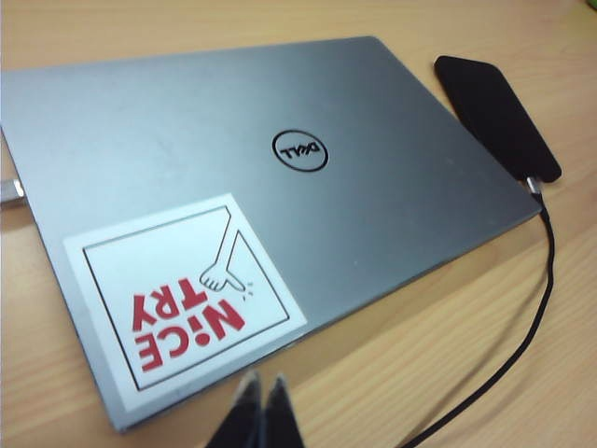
Input: What's the distance between the gripper's fingertips and the silver Dell laptop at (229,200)?
Output: Approximately 0.169 m.
Input: Is the black phone on the gripper's right or left side?
Output: Right.
Input: Determine the axial distance between the fingertips and the black phone.
Output: Approximately 0.365 m.
